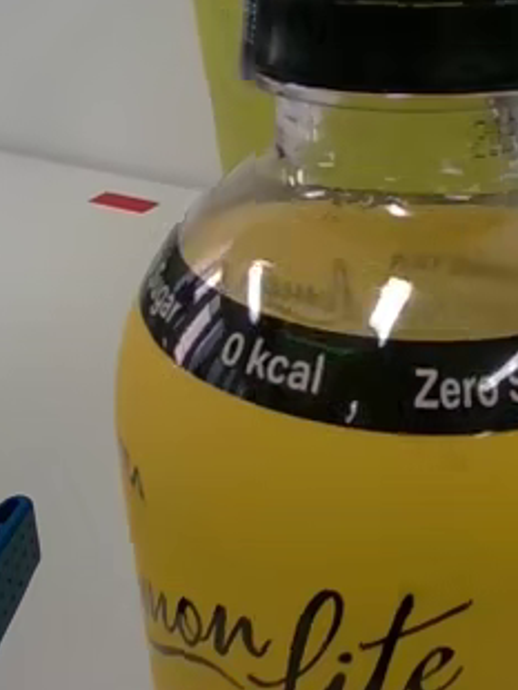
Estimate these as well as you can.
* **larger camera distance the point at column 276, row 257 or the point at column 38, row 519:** the point at column 38, row 519
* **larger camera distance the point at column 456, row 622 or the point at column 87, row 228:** the point at column 87, row 228
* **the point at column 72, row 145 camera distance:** 62.5 cm
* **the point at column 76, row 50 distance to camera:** 58.1 cm
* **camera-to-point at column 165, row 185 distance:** 58.9 cm
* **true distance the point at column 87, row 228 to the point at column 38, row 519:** 25.8 cm
